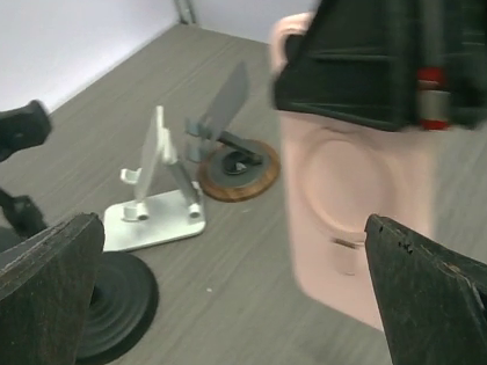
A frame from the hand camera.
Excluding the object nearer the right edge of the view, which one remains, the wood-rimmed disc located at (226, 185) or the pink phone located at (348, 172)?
The wood-rimmed disc.
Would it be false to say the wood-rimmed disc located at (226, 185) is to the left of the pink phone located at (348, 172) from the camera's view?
No.
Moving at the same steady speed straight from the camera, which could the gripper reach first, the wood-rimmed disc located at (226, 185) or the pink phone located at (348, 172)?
The pink phone.
